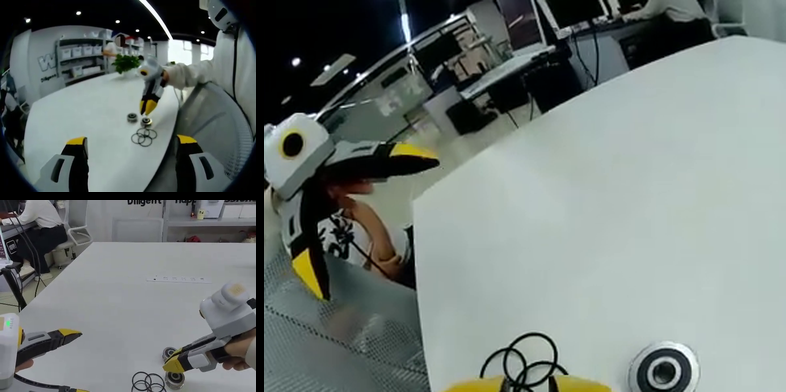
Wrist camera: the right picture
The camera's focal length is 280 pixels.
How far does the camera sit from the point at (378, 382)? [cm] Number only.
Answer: 18.5
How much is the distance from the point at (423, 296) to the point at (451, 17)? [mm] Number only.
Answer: 6088
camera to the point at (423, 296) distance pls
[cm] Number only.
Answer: 28.7
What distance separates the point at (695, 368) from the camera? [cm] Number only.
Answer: 10.6
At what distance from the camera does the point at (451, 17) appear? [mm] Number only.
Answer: 4762
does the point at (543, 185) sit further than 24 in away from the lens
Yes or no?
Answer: No
